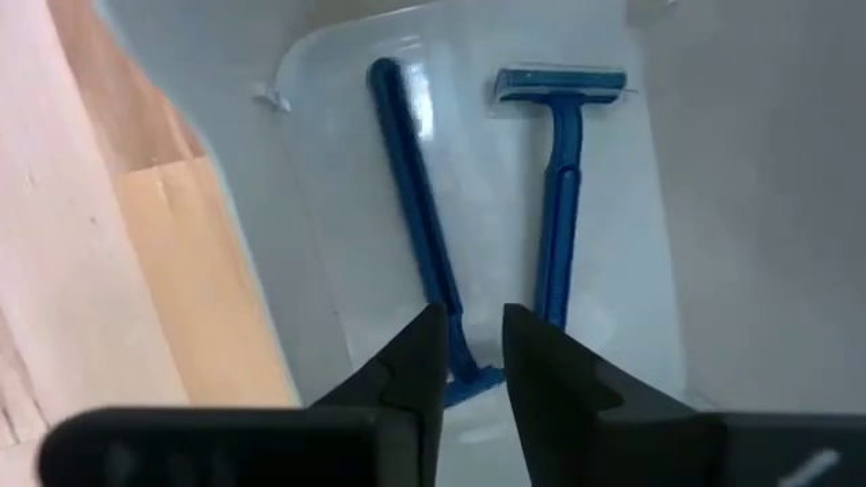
- To place the translucent white plastic bin at 720,295 at the blue razor at 563,88, which direction across the image would it travel, left or right?
- Left
- If the robot picked up the blue razor at 563,88 and carried it over to the translucent white plastic bin at 720,295, would it move up or down in the image?
- Down
